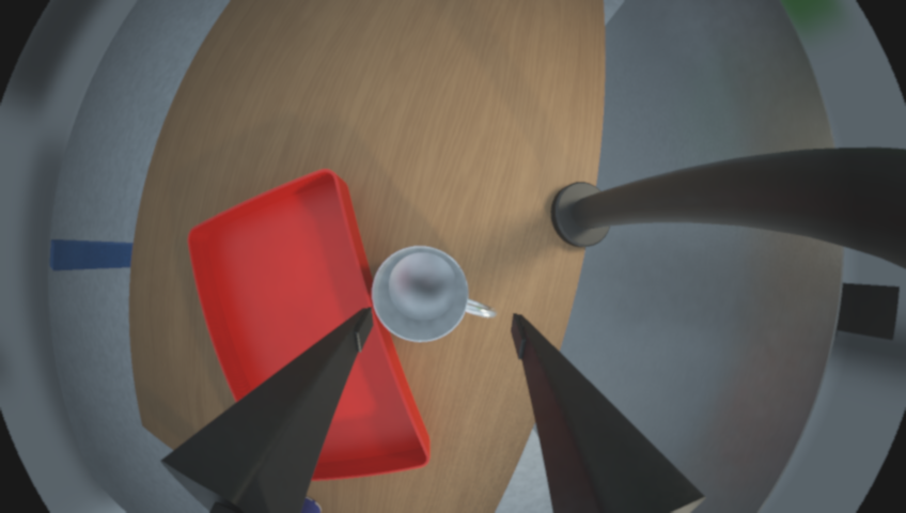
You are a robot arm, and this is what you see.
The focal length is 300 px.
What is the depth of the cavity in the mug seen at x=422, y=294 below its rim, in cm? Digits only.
7.8

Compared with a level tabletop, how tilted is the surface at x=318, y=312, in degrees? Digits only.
0

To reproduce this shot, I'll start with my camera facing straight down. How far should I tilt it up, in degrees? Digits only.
4

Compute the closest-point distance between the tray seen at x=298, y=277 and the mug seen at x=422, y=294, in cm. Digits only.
1.1

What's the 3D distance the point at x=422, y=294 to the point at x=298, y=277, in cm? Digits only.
17.0

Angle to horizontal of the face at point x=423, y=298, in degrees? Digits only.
0

